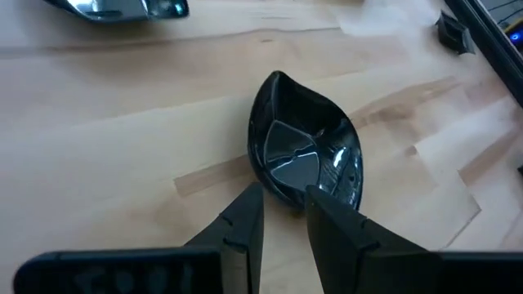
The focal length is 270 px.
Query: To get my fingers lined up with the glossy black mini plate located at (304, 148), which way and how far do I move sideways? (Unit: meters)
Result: Right 0.017 meters
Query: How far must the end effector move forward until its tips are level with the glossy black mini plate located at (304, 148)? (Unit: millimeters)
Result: 74 millimeters
